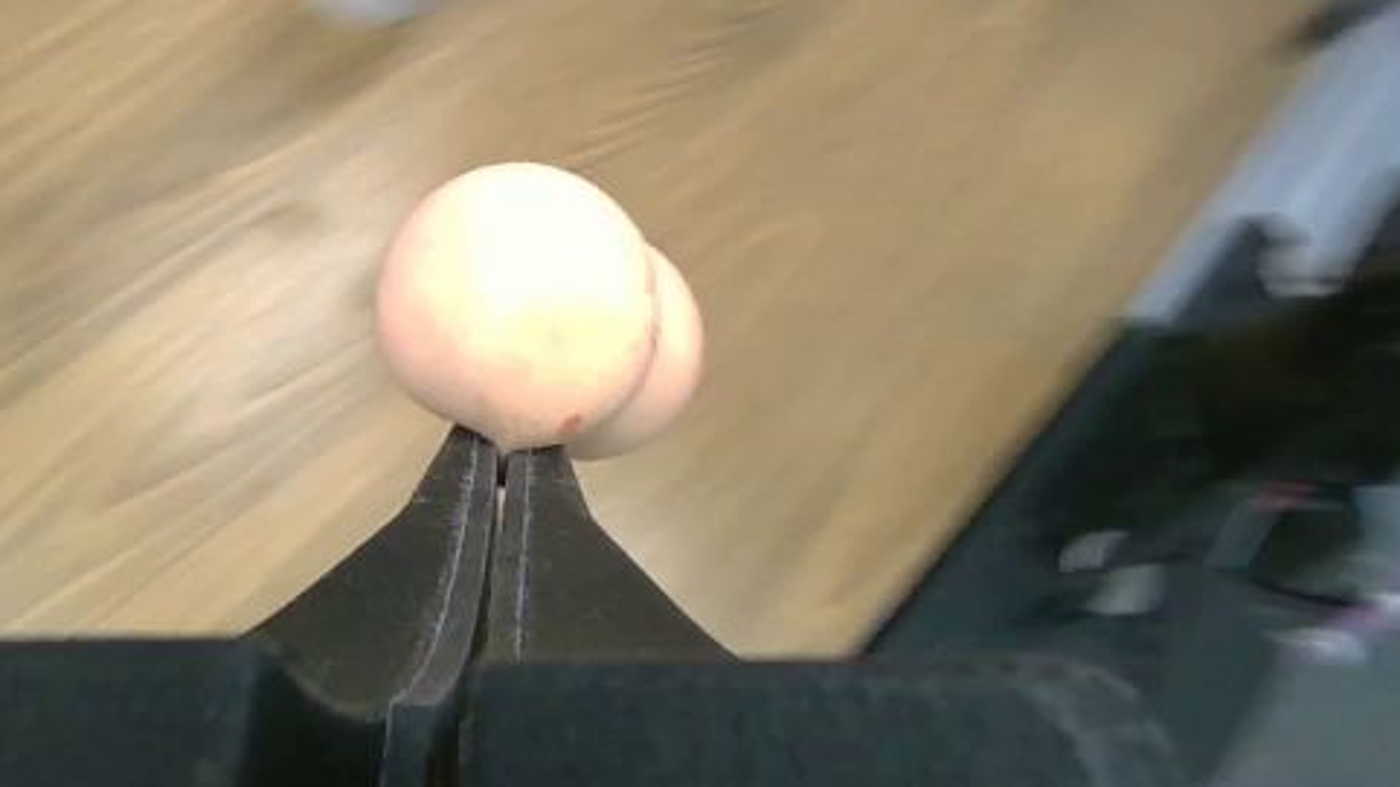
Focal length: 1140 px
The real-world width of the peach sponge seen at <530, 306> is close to 41 millimeters.
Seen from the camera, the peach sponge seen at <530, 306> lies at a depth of 130 millimeters.
